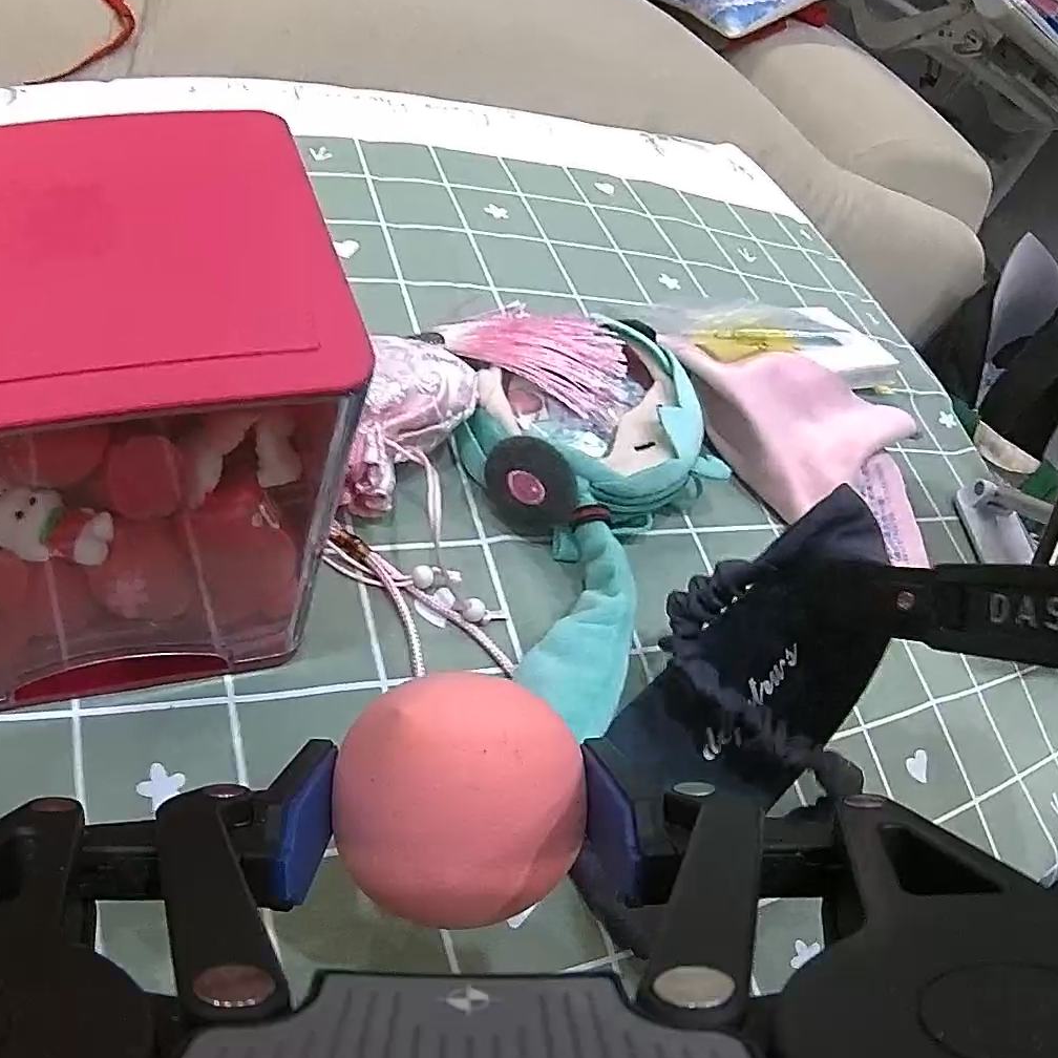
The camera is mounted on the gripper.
Q1. Measure the width of the pink foam ball located at (460, 778) from the image. Report lengths in mm. Reply in plain English.
A1. That'd be about 40 millimetres.

Q2. Which one is deeper in the image, the pink foam ball located at (460, 778) or the red lid located at (92, 266)? Reply in plain English.
A2. The farther one is the red lid.

